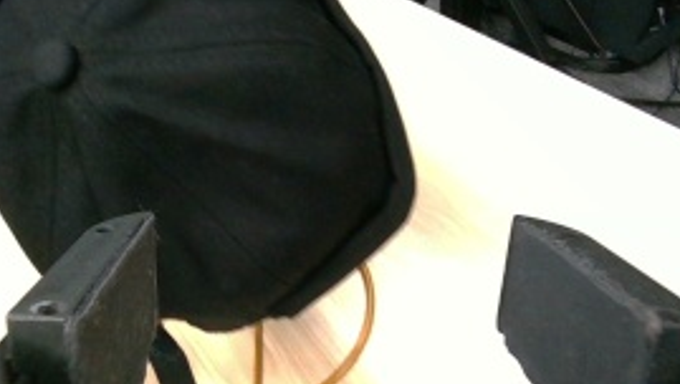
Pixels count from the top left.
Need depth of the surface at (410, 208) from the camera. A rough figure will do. 22 centimeters
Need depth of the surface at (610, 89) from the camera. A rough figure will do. 136 centimeters
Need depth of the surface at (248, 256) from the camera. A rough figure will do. 19 centimeters
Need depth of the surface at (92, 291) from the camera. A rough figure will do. 7 centimeters
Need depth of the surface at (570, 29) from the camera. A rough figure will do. 140 centimeters
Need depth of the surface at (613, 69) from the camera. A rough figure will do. 139 centimeters
